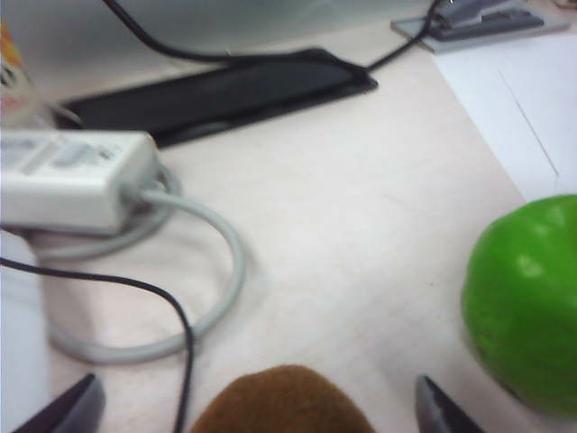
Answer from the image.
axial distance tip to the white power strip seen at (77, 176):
12 cm.
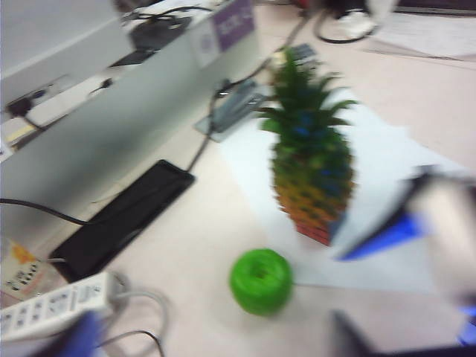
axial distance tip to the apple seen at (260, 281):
22 cm.
